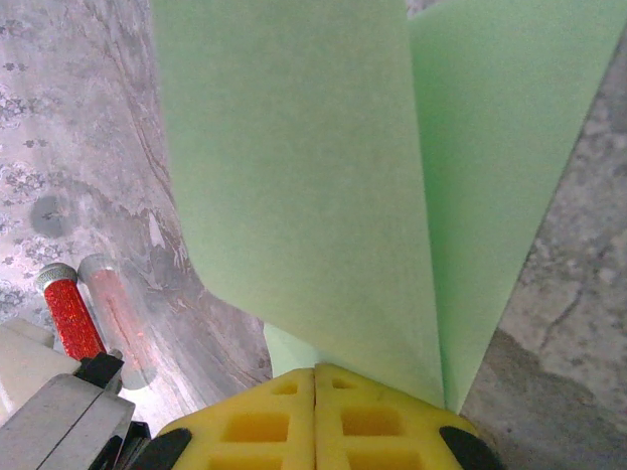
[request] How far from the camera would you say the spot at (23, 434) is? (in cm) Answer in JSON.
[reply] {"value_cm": 9.0}
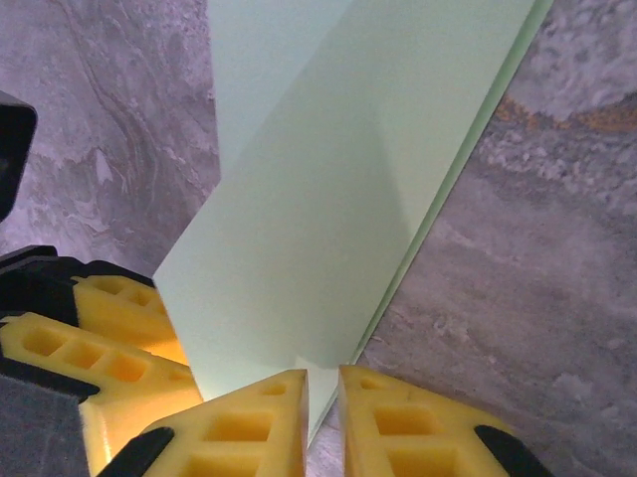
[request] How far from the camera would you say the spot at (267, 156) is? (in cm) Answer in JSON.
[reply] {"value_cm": 10.7}
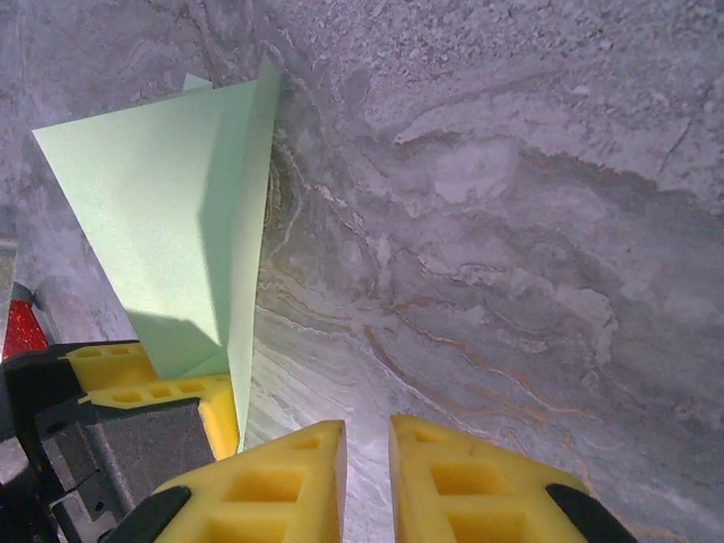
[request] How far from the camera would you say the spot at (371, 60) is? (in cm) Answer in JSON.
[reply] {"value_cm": 13.4}
